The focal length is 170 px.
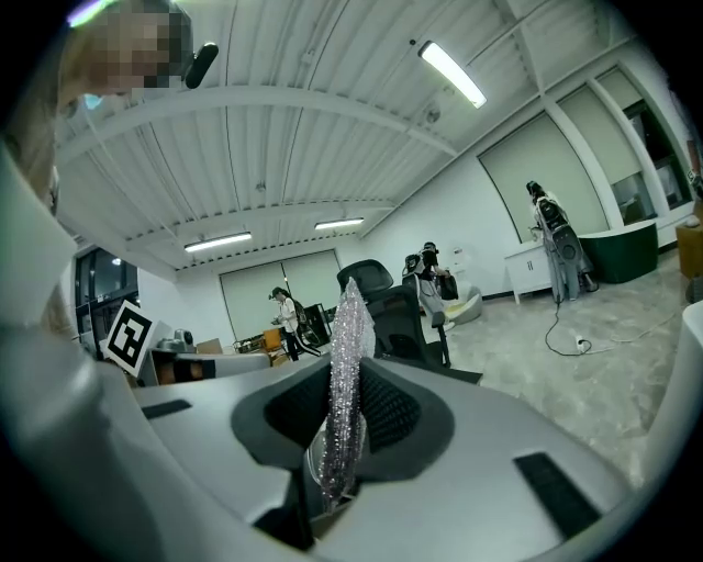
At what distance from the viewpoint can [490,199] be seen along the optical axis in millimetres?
2254

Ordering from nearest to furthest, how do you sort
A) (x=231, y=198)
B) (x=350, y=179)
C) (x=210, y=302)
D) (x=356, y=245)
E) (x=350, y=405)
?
(x=350, y=405) → (x=231, y=198) → (x=350, y=179) → (x=210, y=302) → (x=356, y=245)

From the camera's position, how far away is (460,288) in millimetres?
2559

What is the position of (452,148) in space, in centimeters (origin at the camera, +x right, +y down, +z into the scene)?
(178.9, -226.1, 220.1)

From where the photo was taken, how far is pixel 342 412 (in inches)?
3.31

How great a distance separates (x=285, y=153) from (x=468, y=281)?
358.1 cm

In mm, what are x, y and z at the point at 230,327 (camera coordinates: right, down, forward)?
(-3085, 1295, 3645)

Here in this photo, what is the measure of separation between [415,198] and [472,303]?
8.685 feet

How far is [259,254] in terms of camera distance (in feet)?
13.757

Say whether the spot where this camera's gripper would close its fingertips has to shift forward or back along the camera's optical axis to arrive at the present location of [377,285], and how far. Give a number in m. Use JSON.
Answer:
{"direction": "forward", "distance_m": 0.720}

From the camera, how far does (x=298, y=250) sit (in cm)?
454.9

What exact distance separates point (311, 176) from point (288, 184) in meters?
0.386

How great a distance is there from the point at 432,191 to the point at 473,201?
940 mm

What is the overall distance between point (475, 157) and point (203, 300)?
6797 mm

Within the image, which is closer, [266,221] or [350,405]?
[350,405]

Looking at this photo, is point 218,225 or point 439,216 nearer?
point 218,225

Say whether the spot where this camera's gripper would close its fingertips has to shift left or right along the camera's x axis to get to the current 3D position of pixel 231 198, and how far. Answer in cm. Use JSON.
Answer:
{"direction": "left", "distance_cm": 178.7}

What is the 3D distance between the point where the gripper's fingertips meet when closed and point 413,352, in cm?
90.0

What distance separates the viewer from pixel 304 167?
2.086 metres

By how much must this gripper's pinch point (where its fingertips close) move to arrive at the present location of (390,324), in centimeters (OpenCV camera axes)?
(22.0, 19.4, 73.5)

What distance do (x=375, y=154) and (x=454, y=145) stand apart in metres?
1.605

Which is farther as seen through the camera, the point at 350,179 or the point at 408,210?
the point at 408,210

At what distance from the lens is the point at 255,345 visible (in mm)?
3723

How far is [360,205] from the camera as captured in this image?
359.9 cm

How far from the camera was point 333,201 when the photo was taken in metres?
3.262

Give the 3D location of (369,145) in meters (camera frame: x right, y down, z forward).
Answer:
(0.286, -1.915, 2.023)

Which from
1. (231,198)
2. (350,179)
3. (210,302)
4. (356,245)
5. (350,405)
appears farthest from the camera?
(356,245)
